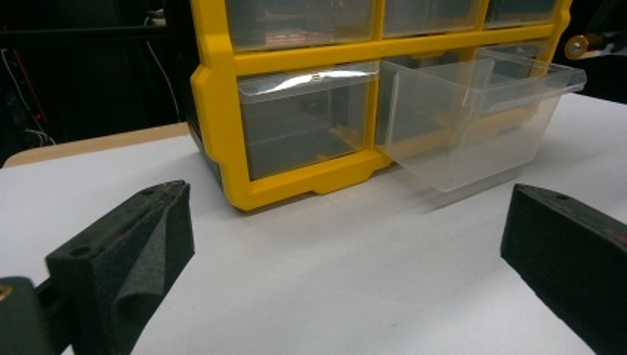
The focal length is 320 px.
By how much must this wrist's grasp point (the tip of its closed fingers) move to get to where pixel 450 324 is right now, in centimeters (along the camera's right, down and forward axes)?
(6.5, 7.3, 6.0)

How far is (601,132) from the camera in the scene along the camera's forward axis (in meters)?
0.402

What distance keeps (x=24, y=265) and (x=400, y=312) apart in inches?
9.57

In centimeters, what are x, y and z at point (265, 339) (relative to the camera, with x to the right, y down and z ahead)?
(-2.5, 8.4, 16.7)

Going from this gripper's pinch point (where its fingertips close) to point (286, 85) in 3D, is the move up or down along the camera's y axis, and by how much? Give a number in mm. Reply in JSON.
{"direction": "up", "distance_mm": 71}

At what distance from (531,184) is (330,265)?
216mm

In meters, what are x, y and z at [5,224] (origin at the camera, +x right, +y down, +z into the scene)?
(-0.240, 0.036, 0.248)

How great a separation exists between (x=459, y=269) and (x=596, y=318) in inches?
5.91

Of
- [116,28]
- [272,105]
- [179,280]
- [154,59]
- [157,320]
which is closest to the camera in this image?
[157,320]

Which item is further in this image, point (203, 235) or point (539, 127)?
point (539, 127)

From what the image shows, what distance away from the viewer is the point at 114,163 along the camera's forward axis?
33.6cm

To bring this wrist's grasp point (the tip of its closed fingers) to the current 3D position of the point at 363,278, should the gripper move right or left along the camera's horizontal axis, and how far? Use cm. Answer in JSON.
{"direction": "right", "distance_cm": 2.1}

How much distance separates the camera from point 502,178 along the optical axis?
0.306 m

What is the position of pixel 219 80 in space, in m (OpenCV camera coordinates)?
(-0.058, -0.060, 0.198)

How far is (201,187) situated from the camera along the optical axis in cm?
29.5

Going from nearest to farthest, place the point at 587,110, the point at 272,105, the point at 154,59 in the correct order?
the point at 272,105
the point at 587,110
the point at 154,59

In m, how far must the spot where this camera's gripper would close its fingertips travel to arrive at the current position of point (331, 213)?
0.149

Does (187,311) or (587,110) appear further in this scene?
(587,110)

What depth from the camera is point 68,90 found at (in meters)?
1.415

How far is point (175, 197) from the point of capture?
82 millimetres

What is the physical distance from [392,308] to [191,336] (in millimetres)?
111

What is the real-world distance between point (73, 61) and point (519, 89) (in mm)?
1694

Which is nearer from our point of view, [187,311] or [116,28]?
[187,311]

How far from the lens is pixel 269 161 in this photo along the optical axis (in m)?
0.255

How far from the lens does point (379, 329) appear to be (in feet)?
0.566

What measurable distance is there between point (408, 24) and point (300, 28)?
10.1cm

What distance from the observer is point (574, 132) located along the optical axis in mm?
400
